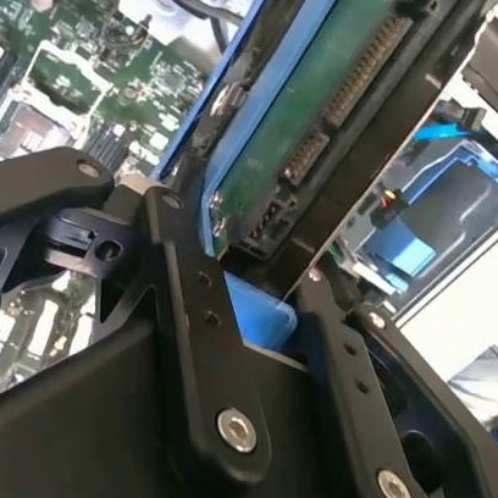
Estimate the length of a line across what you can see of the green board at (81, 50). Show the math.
Real size ≈ 9.2 cm
Edge pixels: (49, 94), (114, 9)
Size in the image = √((114 - 49)² + (94 - 9)²) = 107 px
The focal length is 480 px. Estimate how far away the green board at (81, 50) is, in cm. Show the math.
Distance = focal length × real size / size in the image = 480 × 9.2 / 107 = 41.3 cm
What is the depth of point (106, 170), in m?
0.108
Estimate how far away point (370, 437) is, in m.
0.073
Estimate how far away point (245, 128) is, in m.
0.129
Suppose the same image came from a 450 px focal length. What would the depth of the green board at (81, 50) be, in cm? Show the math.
Distance = focal length × real size / size in the image = 450 × 9.2 / 107 = 38.7 cm
